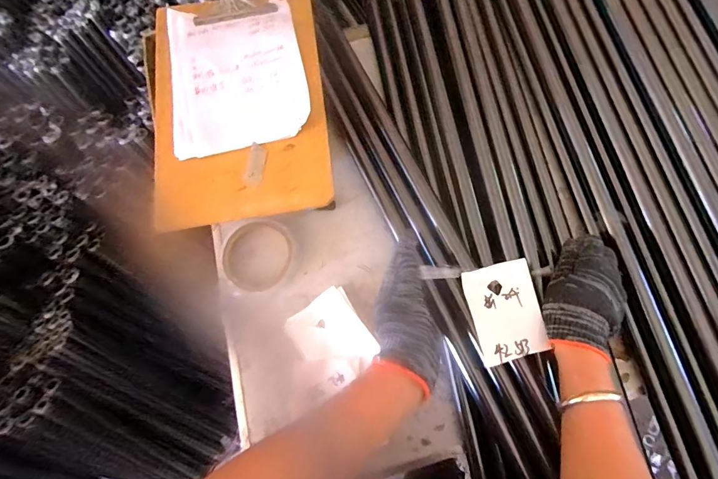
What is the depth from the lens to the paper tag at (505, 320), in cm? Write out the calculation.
Edge pixels: (492, 264), (518, 359)
Physical size parallel to the image plane ≈ 10.8 cm
Apparent size = √((518 − 492)² + (359 − 264)²) = 98 px
Focal length ≈ 380 px
Distance from the camera = focal length × physical size / apparent size = 380 × 10.8 / 98 = 41.9 cm
